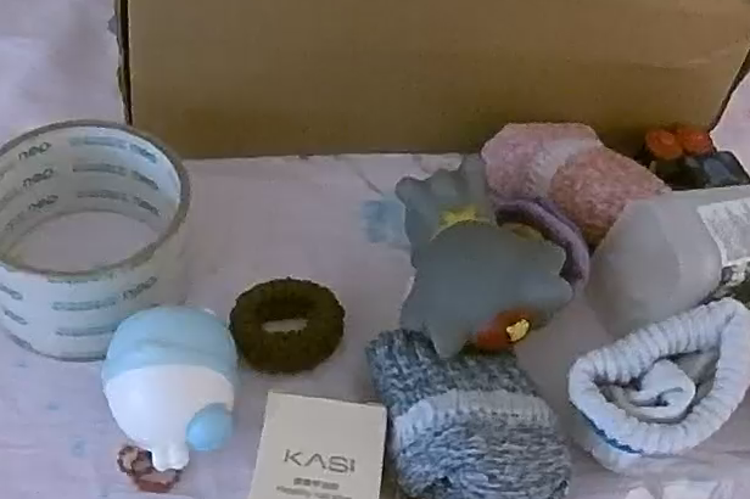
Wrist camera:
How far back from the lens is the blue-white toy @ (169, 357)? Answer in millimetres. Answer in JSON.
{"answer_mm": 286}
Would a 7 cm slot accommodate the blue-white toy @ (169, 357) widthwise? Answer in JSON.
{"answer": true}
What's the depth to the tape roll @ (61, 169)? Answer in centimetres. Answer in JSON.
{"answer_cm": 35.2}
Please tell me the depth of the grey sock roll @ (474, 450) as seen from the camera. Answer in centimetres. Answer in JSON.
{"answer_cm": 27.1}
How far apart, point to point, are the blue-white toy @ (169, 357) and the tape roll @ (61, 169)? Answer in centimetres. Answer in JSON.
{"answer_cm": 11.4}
